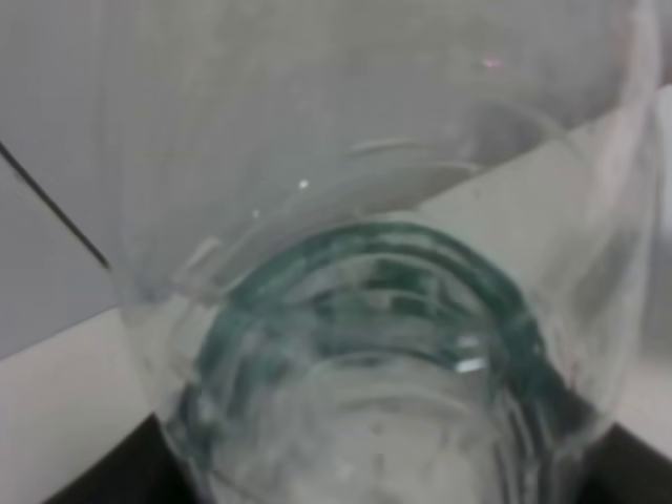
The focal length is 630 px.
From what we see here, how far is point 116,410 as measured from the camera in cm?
25.5

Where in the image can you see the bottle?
(368,261)

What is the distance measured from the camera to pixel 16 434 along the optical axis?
25.8 cm

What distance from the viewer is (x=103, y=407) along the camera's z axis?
10.11 inches

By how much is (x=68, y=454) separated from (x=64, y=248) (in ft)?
0.342

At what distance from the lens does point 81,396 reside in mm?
263

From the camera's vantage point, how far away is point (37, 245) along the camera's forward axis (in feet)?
0.991

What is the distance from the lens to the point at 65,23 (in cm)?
23.9

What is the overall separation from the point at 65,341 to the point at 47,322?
40 mm

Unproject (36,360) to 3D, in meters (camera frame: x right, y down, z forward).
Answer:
(-0.134, 0.046, 0.281)

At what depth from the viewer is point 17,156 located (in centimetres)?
27.1

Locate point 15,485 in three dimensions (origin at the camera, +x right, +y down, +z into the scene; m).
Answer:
(-0.123, 0.087, 0.242)

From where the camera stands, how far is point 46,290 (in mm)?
313
